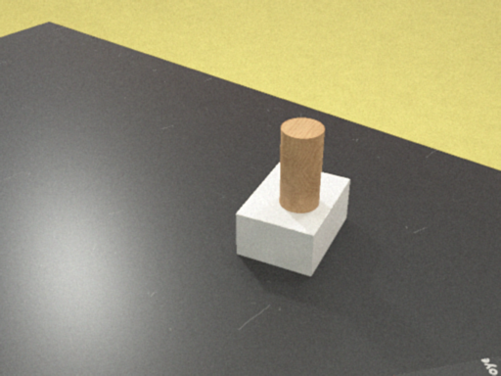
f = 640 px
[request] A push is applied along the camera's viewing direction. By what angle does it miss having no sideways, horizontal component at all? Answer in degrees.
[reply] 57 deg
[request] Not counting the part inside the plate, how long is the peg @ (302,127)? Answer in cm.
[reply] 5.8cm
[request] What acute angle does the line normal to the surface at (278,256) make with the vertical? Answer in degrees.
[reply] 90 deg
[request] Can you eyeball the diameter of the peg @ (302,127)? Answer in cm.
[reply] 2.8cm
